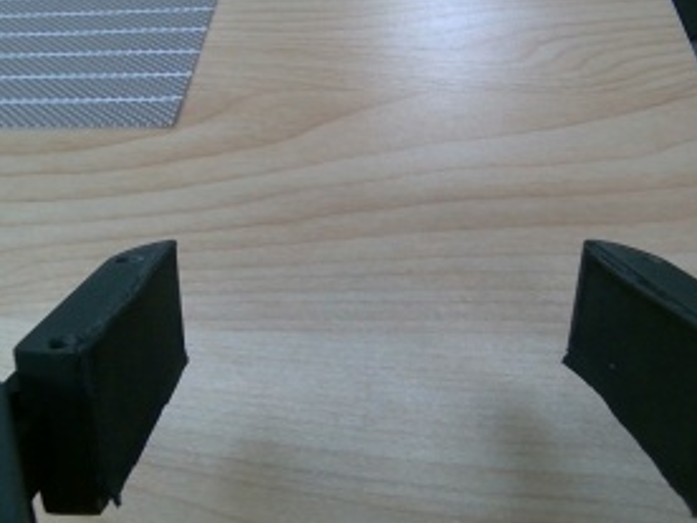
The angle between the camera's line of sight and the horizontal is 59 degrees.
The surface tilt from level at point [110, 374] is 89 degrees.
